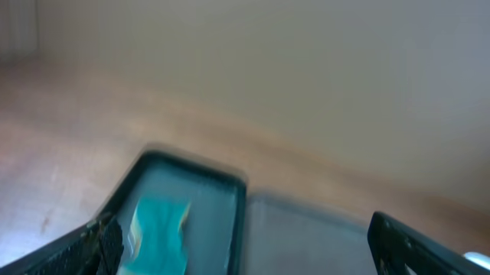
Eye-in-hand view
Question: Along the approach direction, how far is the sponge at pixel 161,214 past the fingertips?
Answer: 18.7 centimeters from the fingertips.

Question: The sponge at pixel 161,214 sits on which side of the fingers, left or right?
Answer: Left, as far as I can tell.

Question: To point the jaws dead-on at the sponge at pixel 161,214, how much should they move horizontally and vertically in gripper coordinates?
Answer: Move the gripper 11.5 centimeters left and 17.1 centimeters down.

